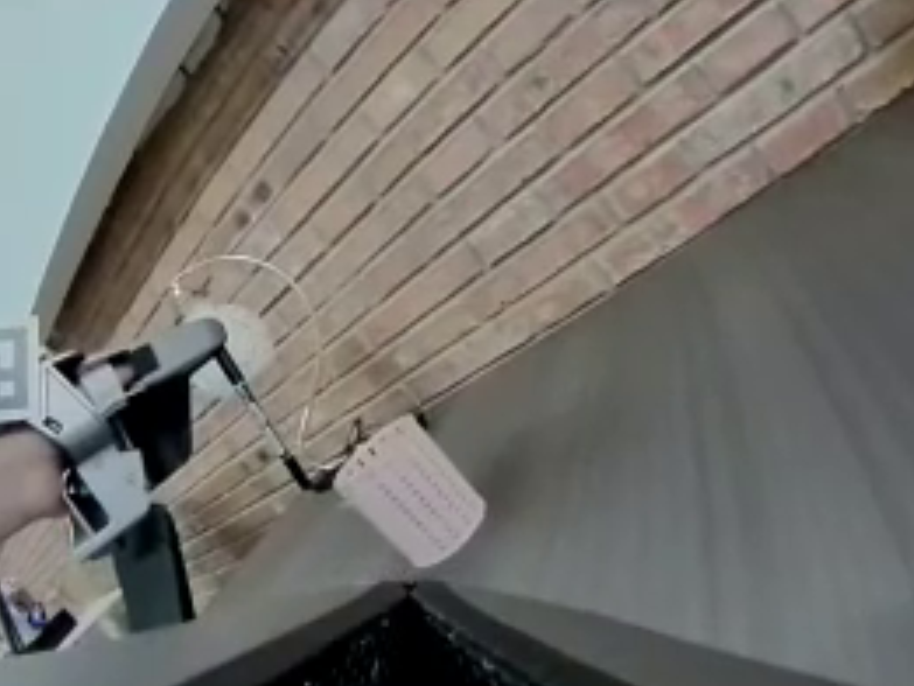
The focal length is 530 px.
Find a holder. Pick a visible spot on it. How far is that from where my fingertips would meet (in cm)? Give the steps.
Where the fingertips would meet: pixel (386, 577), depth ≈ 10.7 cm
Holder: pixel (407, 498), depth ≈ 39.6 cm
Forward = object depth - fingertip depth = 39.6 - 10.7 = 28.9 cm
Right of the fingertips ≈ -0.2 cm
Down from the fingertips ≈ 7.8 cm
Straight-line distance = √(forward² + right² + down²) = √(28.9² + (-0.2)² + 7.8²) = 29.9 cm
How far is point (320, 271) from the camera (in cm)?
83.5
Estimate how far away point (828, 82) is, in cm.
46.5
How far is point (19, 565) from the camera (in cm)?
249.3
